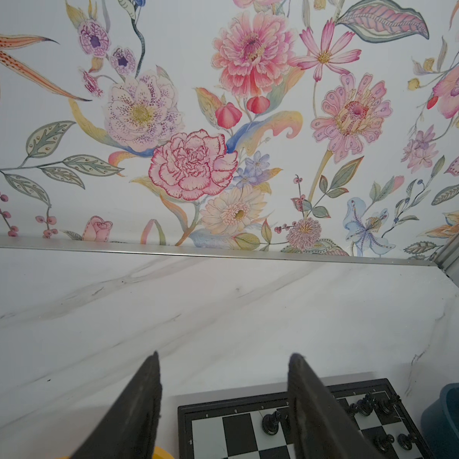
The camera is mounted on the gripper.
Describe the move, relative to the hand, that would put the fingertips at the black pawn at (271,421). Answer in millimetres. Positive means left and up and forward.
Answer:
-56, -242, +110
